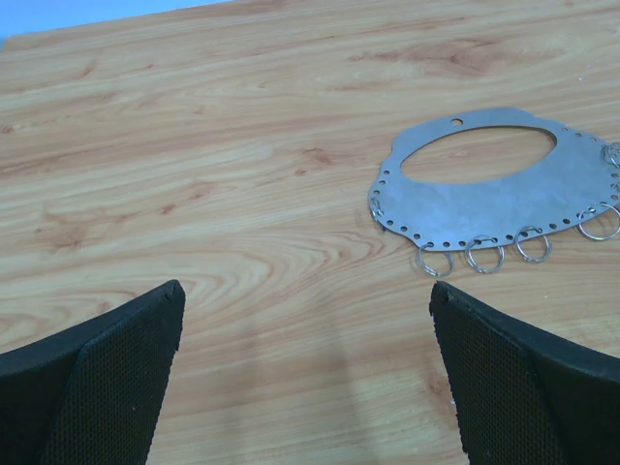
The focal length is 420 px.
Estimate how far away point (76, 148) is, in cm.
33.0
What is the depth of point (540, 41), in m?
0.365
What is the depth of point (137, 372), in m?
0.110
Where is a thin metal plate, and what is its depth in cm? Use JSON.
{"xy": [441, 213], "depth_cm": 26.9}
